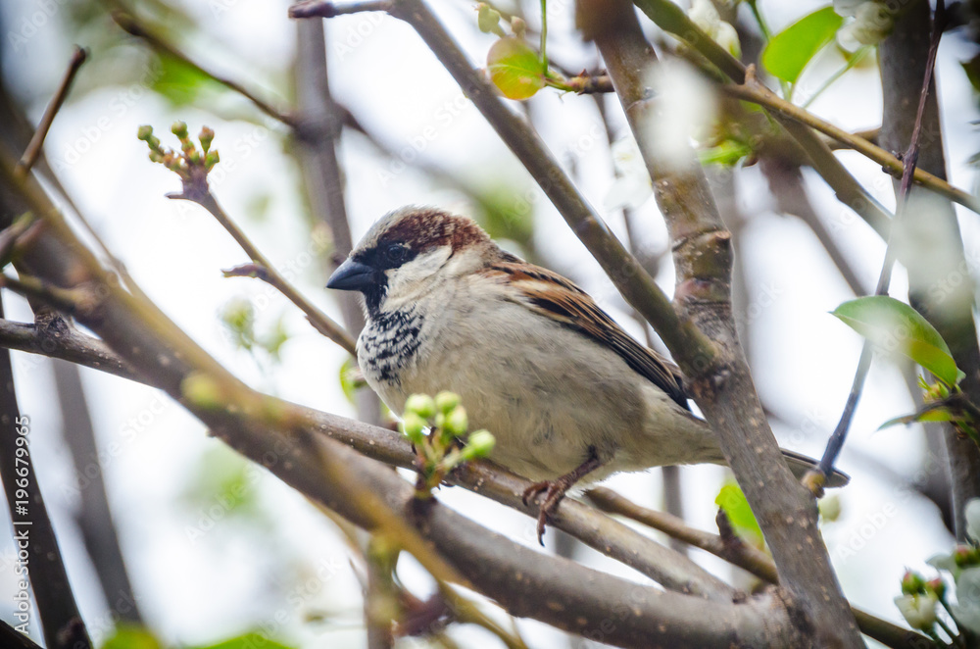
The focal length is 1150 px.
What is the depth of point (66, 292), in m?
0.160
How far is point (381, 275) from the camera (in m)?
0.332
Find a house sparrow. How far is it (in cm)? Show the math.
Position in the image: (519, 356)
Endpoints: (351, 254), (833, 485)
Size in pixels = sqrt((833 - 351)^2 + (485 - 254)^2) = 534 px
True size ≈ 14.0 cm
Depth = focal length * true size / size in pixels = 1150 * 14.0 / 534 = 30.1 cm
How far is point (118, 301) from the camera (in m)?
0.161
